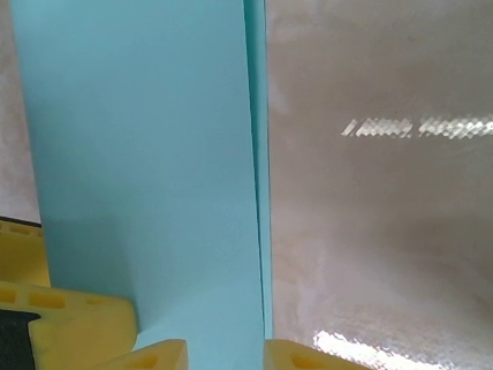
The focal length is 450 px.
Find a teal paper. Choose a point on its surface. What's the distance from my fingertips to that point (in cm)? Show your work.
Where the fingertips would meet: at (226, 360), depth ≈ 9.3 cm
Teal paper: at (145, 87), depth ≈ 12.4 cm
Forward = object depth − fingertip depth = 12.4 − 9.3 = 3.1 cm
Right of the fingertips ≈ -2.2 cm
Down from the fingertips ≈ -6.3 cm
Distance = √(forward² + right² + down²) = √(3.1² + (-2.2)² + (-6.3)²) = 7.4 cm
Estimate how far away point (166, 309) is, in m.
0.142
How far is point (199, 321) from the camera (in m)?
0.142
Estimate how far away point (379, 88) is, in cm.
10.1
